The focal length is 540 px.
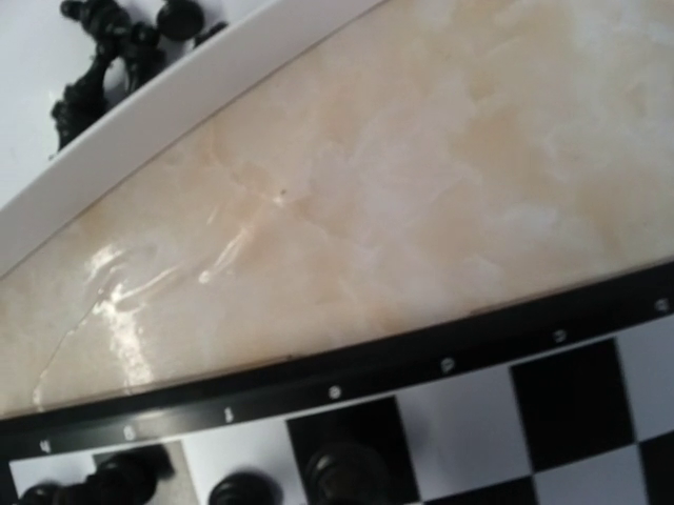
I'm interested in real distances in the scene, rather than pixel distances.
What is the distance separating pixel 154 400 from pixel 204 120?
8.9 centimetres

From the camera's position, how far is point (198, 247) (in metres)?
0.17

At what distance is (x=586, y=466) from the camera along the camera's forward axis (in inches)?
5.35

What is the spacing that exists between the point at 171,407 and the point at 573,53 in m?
0.17

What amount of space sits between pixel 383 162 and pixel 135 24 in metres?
0.09

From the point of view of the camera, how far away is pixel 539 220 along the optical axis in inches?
6.21

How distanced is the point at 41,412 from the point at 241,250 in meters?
0.08

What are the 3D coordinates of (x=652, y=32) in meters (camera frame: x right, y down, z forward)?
(0.108, -0.074, 0.157)

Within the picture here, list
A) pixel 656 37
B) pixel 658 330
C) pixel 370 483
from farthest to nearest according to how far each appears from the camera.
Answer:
pixel 656 37
pixel 658 330
pixel 370 483

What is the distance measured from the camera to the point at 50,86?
0.577 feet

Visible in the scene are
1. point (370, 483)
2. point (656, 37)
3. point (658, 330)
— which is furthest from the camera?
point (656, 37)

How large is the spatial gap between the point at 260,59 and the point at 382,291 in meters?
0.08

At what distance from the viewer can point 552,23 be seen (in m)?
0.16

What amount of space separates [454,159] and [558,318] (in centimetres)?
5.7

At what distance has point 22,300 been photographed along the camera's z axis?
0.17 m

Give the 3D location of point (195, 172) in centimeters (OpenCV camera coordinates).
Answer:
(-4.4, -2.6, 17.0)

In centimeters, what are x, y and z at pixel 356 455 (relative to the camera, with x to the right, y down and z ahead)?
(0.6, 4.7, 12.1)

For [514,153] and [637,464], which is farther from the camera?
[514,153]

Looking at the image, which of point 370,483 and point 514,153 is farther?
point 514,153

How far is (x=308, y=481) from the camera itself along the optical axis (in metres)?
0.14

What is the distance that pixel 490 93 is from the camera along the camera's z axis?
16.2 cm

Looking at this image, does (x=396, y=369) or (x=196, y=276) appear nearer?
(x=396, y=369)

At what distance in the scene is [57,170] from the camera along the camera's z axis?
140 millimetres
